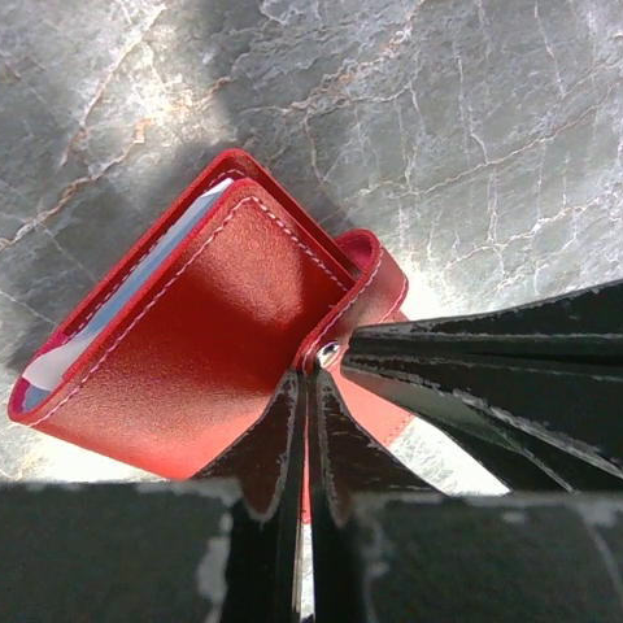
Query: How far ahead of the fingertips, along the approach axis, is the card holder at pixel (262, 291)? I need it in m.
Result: The gripper's remaining advance to be level with the card holder at pixel (262, 291) is 0.005 m.
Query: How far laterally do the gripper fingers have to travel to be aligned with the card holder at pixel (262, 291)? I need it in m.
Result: With respect to the gripper tips, the lateral displacement of the card holder at pixel (262, 291) is 0.010 m to the left.
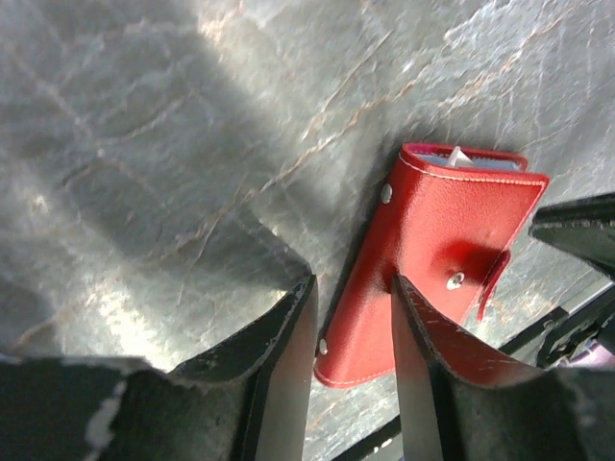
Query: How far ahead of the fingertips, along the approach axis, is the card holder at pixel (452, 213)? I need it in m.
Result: The gripper's remaining advance to be level with the card holder at pixel (452, 213) is 0.017 m.
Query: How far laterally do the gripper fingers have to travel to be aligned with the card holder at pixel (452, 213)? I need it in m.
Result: With respect to the gripper tips, the lateral displacement of the card holder at pixel (452, 213) is 0.035 m to the right.
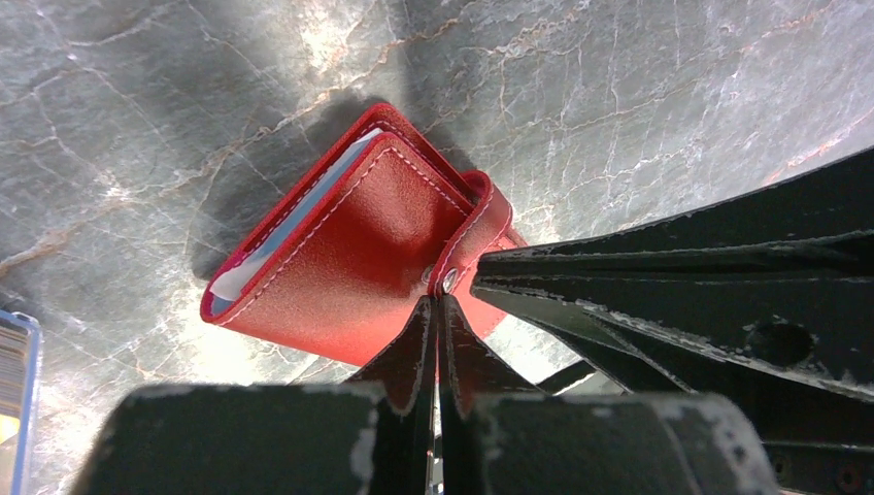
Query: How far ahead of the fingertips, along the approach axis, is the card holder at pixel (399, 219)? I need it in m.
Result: The gripper's remaining advance to be level with the card holder at pixel (399, 219) is 0.008 m.
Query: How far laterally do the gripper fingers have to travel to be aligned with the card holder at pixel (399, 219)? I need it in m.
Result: With respect to the gripper tips, the lateral displacement of the card holder at pixel (399, 219) is 0.011 m to the left.
